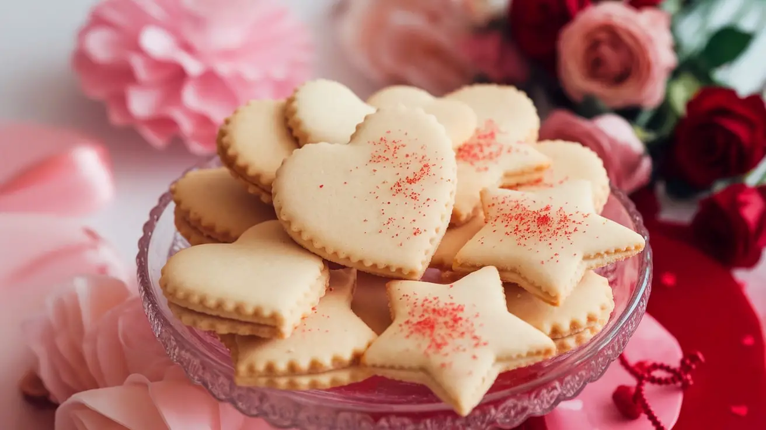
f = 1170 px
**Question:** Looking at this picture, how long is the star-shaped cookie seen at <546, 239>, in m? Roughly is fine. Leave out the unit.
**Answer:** 0.07

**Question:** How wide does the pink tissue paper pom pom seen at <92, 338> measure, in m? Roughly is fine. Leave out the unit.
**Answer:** 0.06

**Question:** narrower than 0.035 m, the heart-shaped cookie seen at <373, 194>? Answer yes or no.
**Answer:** No.

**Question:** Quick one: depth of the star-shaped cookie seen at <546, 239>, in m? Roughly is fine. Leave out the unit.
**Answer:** 0.45

